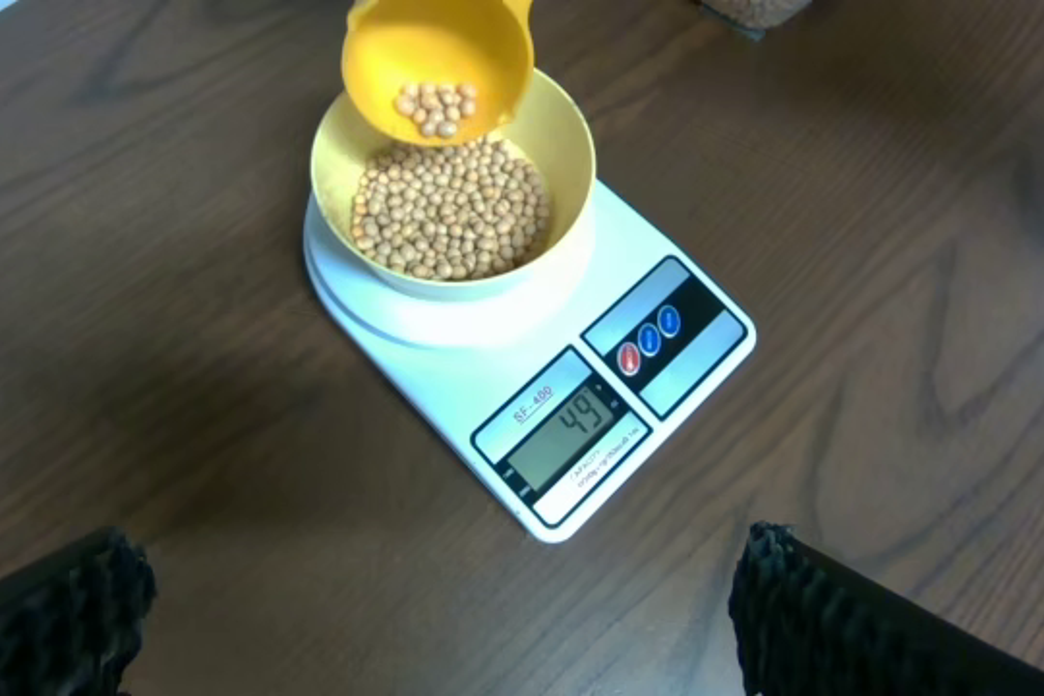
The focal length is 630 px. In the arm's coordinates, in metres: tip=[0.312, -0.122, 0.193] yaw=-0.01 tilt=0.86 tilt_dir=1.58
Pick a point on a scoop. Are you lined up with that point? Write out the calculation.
Scoop: at (455, 41)
Going straight down, the gripper lands at: (449, 601)
Offset right in the picture ~ 0.002 m
Offset up in the picture ~ 0.180 m
Picture right, in the arm's axes = (cos(yaw), sin(yaw)) = (cos(-0.01), sin(-0.01)) = (1.000, -0.010)
Picture up, in the arm's axes = (-sin(yaw), cos(yaw)) = (0.010, 1.000)
Move = offset right * picture right + offset up * picture up = 0.002 * (1.000, -0.010) + 0.180 * (0.010, 1.000) = (0.004, 0.180) m
New position = tip + move = (0.312, -0.122) + (0.004, 0.180) = (0.316, 0.058) m
Length of the move = sqrt(0.004**2 + 0.180**2) = 0.180 m
Lined up (within 0.02 m)? 0.180 >= 0.02, so no
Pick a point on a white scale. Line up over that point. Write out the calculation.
White scale: at (553, 374)
Going straight down, the gripper lands at: (449, 601)
Offset right in the picture ~ 0.048 m
Offset up in the picture ~ 0.098 m
Picture right, in the arm's axes = (cos(yaw), sin(yaw)) = (cos(-0.01), sin(-0.01)) = (1.000, -0.010)
Picture up, in the arm's axes = (-sin(yaw), cos(yaw)) = (0.010, 1.000)
Move = offset right * picture right + offset up * picture up = 0.048 * (1.000, -0.010) + 0.098 * (0.010, 1.000) = (0.049, 0.098) m
New position = tip + move = (0.312, -0.122) + (0.049, 0.098) = (0.361, -0.024) m
Length of the move = sqrt(0.049**2 + 0.098**2) = 0.110 m
Lined up to begin with (within 0.02 m)? 0.110 >= 0.02, so no
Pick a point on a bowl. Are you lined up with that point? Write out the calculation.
Bowl: at (550, 134)
Going straight down, the gripper lands at: (449, 601)
Offset right in the picture ~ 0.046 m
Offset up in the picture ~ 0.199 m
Picture right, in the arm's axes = (cos(yaw), sin(yaw)) = (cos(-0.01), sin(-0.01)) = (1.000, -0.010)
Picture up, in the arm's axes = (-sin(yaw), cos(yaw)) = (0.010, 1.000)
Move = offset right * picture right + offset up * picture up = 0.046 * (1.000, -0.010) + 0.199 * (0.010, 1.000) = (0.048, 0.199) m
New position = tip + move = (0.312, -0.122) + (0.048, 0.199) = (0.360, 0.077) m
Length of the move = sqrt(0.048**2 + 0.199**2) = 0.205 m
Lined up (within 0.02 m)? 0.205 >= 0.02, so no
